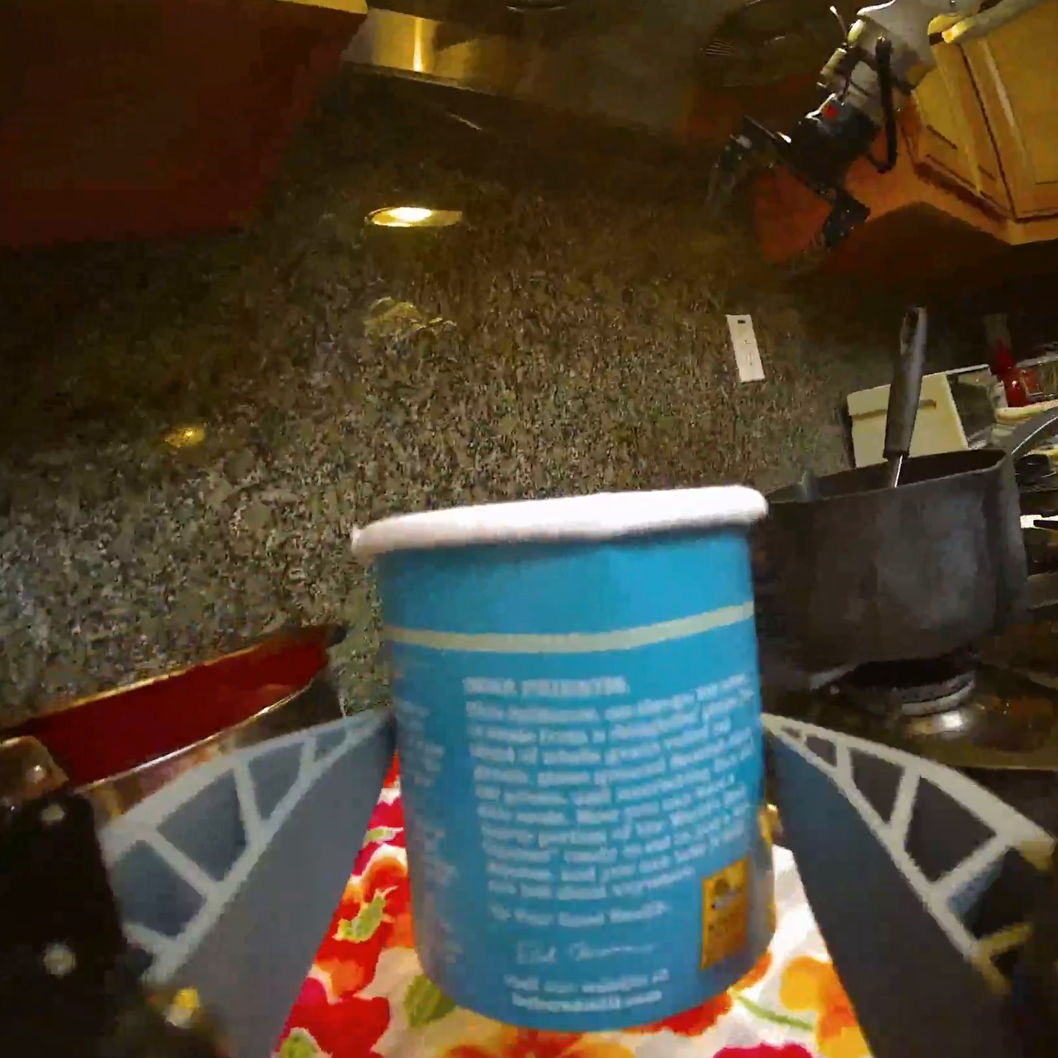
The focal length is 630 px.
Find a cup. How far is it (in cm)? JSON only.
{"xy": [575, 850], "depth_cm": 9.0}
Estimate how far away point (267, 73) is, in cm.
33.4
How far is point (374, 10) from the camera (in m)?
0.527
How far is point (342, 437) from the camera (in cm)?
57.7
